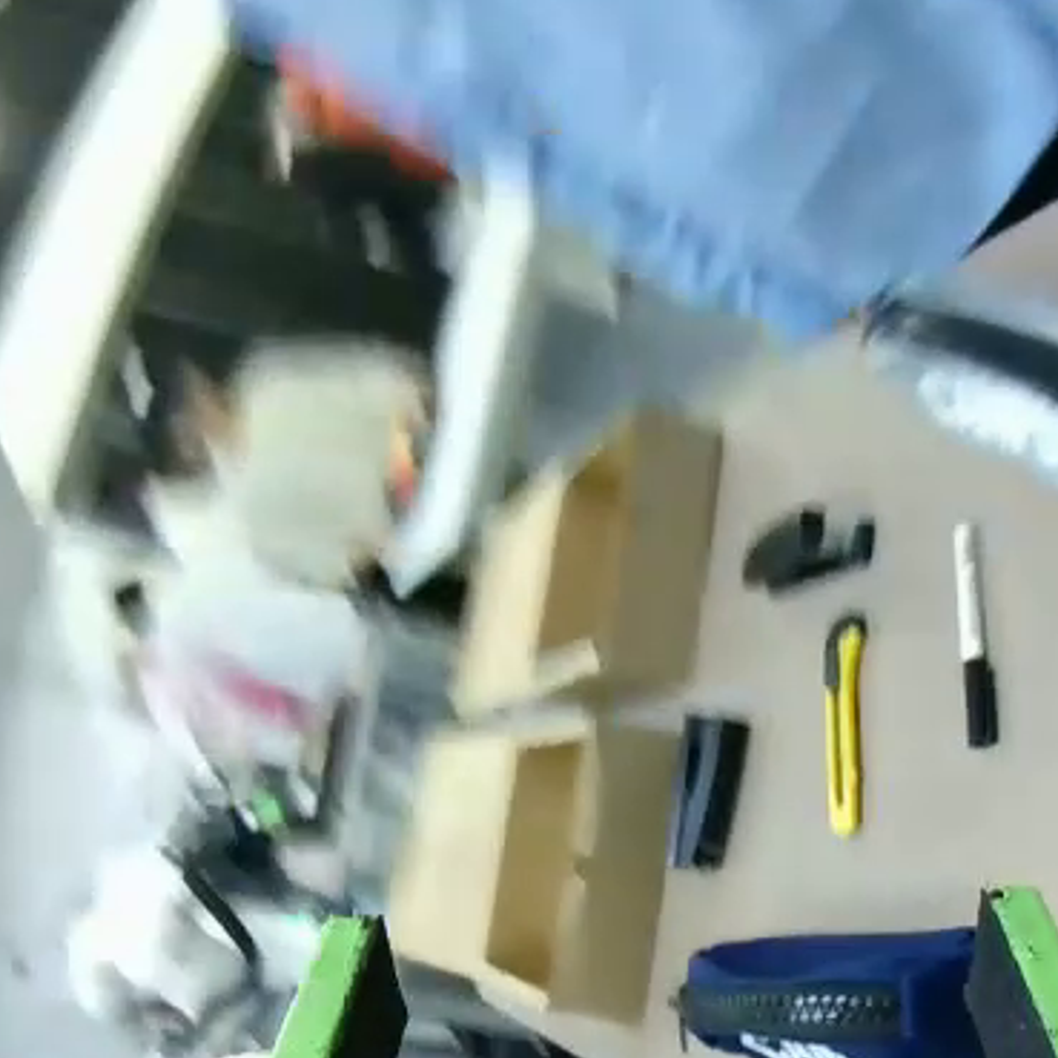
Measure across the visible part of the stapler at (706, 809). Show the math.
Physical span: about 11.8 cm
Endpoints: (698, 870), (719, 714)
Apparent span = sqrt((719 - 698)^2 + (870 - 714)^2) = 157 px
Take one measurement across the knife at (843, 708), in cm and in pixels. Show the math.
Physical span: about 14.6 cm
Endpoints: (839, 835), (846, 615)
Apparent span = sqrt((846 - 839)^2 + (835 - 615)^2) = 220 px
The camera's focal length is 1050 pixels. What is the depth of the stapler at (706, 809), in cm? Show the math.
Distance from the camera = focal length * physical span / apparent span = 1050 * 11.8 / 157 = 78.9 cm
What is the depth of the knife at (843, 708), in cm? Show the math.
Distance from the camera = focal length * physical span / apparent span = 1050 * 14.6 / 220 = 69.7 cm
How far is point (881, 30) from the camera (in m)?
0.590
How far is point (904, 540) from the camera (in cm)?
65.2
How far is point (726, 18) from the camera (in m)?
0.601
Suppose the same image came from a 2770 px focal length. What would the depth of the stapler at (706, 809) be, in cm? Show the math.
Distance from the camera = focal length * physical span / apparent span = 2770 * 11.8 / 157 = 208.2 cm
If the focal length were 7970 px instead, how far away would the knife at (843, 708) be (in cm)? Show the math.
Distance from the camera = focal length * physical span / apparent span = 7970 * 14.6 / 220 = 528.9 cm
